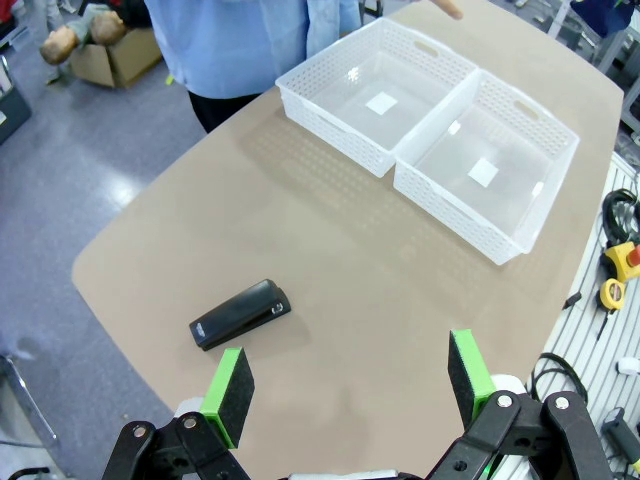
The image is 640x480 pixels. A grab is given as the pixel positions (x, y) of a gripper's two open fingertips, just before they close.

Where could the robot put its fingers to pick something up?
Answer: [[241, 347], [242, 285]]

